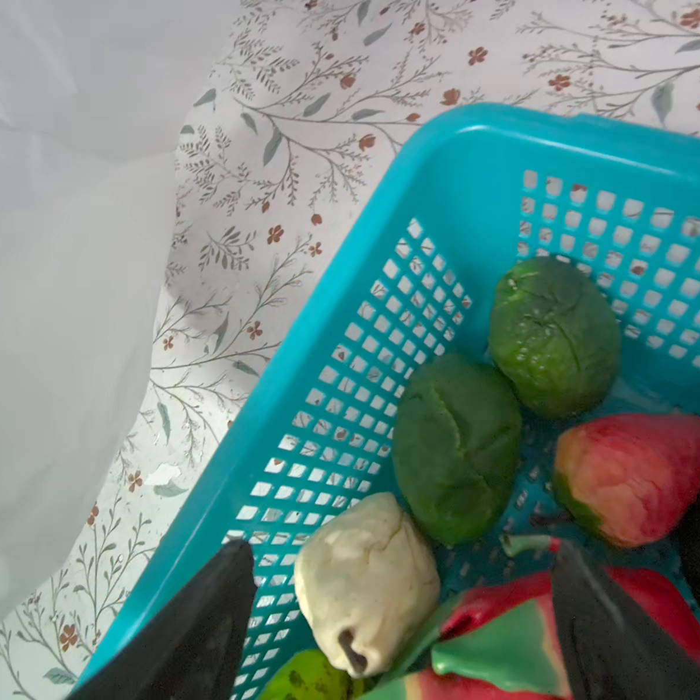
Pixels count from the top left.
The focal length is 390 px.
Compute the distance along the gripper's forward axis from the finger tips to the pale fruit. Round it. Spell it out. three centimetres
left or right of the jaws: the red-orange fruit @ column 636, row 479 right
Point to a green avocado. column 554, row 336
